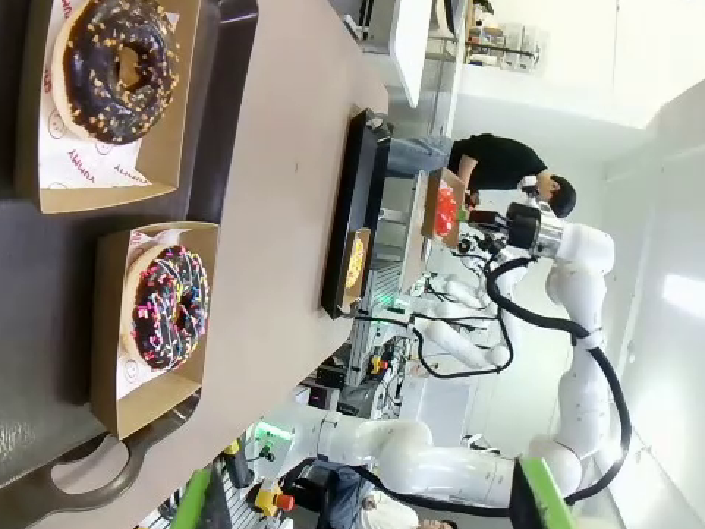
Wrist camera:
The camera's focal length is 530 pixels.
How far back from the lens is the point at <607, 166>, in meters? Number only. 4.768
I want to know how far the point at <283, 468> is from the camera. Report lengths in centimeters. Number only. 113.6
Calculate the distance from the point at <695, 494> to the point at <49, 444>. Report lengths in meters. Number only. 2.948
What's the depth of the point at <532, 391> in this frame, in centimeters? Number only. 443.6
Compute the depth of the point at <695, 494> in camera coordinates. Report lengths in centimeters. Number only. 218.1
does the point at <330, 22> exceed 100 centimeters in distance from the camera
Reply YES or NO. NO
